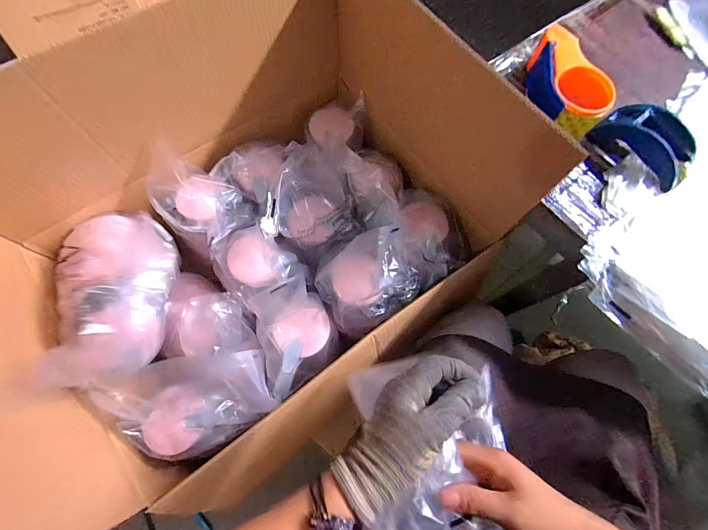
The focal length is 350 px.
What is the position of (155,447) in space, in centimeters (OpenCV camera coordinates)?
(-26.7, 24.6, 46.6)

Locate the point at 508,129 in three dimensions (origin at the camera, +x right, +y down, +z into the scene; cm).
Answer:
(20.6, -18.0, 46.1)

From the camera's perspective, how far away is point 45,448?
0.425 meters

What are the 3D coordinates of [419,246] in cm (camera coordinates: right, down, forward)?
(11.0, -3.2, 57.9)

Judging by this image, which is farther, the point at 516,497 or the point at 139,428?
the point at 139,428

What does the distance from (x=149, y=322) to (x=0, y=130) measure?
286 mm

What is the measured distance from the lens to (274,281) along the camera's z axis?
539 millimetres

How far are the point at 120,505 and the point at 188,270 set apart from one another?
0.372 meters

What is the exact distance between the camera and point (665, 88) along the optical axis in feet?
1.785

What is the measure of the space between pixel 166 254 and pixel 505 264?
0.530 m

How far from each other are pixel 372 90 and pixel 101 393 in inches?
24.72

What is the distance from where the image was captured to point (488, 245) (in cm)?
60.1

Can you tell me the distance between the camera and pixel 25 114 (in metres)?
0.423

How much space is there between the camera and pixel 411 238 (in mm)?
587

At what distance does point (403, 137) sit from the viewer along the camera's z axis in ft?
2.100

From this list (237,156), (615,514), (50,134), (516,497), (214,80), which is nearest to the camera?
(516,497)

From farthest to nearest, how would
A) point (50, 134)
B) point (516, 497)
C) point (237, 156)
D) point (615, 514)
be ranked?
point (237, 156), point (50, 134), point (615, 514), point (516, 497)

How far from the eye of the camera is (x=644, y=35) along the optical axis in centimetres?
57.6

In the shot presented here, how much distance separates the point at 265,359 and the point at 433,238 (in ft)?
1.084

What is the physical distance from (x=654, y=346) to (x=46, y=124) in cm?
80.4

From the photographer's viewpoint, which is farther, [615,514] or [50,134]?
[50,134]

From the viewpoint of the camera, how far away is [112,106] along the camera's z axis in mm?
476

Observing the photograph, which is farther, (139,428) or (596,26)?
(596,26)
